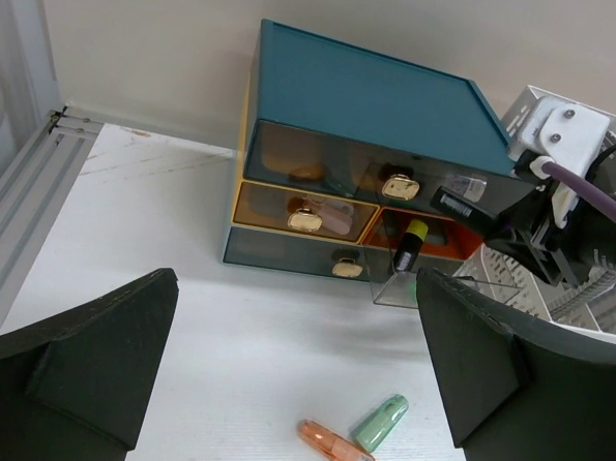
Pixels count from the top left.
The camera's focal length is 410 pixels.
Prompt: Give me the depth of point (x=216, y=127). Report lengths in centimeters.
Response: approx. 70.2 centimetres

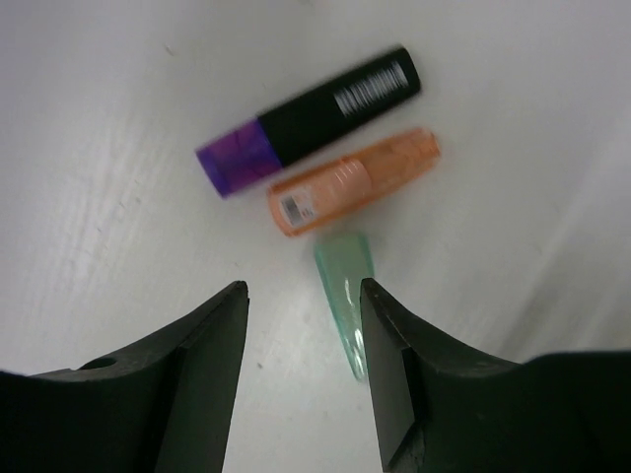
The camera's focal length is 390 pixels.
Prompt: Give me the depth of point (x=303, y=37). Report lengths in centimeters.
Response: approx. 17.5 centimetres

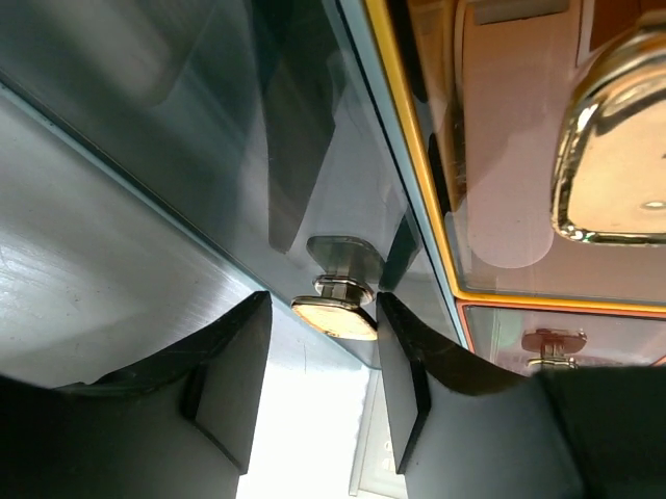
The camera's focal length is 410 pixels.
Prompt: Give me the depth of point (x=106, y=278). Report lengths in centimeters.
Response: approx. 11.0 centimetres

